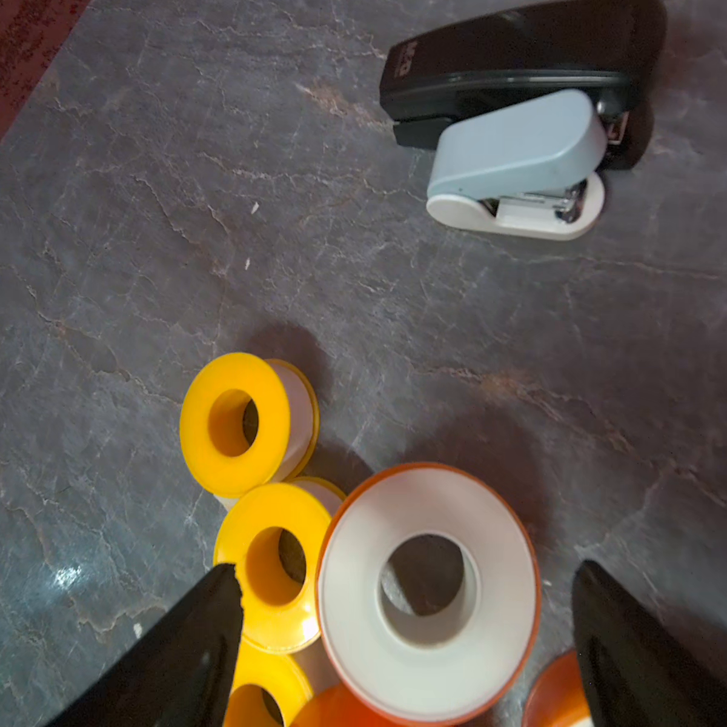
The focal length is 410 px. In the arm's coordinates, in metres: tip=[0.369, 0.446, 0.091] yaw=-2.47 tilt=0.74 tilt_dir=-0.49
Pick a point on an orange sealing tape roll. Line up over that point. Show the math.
Orange sealing tape roll: at (231, 465)
Spot straight below the gripper: (444, 548)
Offset right in the picture ≈ -0.093 m
Offset up in the picture ≈ 0.023 m
Picture right, in the arm's axes = (cos(yaw), sin(yaw)) = (cos(-2.47), sin(-2.47)) = (-0.783, -0.622)
Picture up, in the arm's axes = (-sin(yaw), cos(yaw)) = (0.622, -0.783)
Move = offset right · picture right + offset up · picture up = -0.093 · (-0.783, -0.622) + 0.023 · (0.622, -0.783) = (0.087, 0.040) m
Target = tip + move = (0.369, 0.446) + (0.087, 0.040) = (0.456, 0.486) m
Distance to move = √(0.087² + 0.040²) = 0.096 m
Lined up before the move (within 0.02 m)? 0.096 ≥ 0.02, so no
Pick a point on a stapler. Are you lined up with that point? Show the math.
Stapler: at (461, 71)
Spot straight below the gripper: (444, 548)
Offset right in the picture ≈ 0.012 m
Offset up in the picture ≈ 0.152 m
Picture right, in the arm's axes = (cos(yaw), sin(yaw)) = (cos(-2.47), sin(-2.47)) = (-0.783, -0.622)
Picture up, in the arm's axes = (-sin(yaw), cos(yaw)) = (0.622, -0.783)
Move = offset right · picture right + offset up · picture up = 0.012 · (-0.783, -0.622) + 0.152 · (0.622, -0.783) = (0.085, -0.126) m
Target = tip + move = (0.369, 0.446) + (0.085, -0.126) = (0.454, 0.320) m
Distance to move = √(0.085² + (-0.126)²) = 0.152 m
Lined up (within 0.02 m)? 0.152 ≥ 0.02, so no
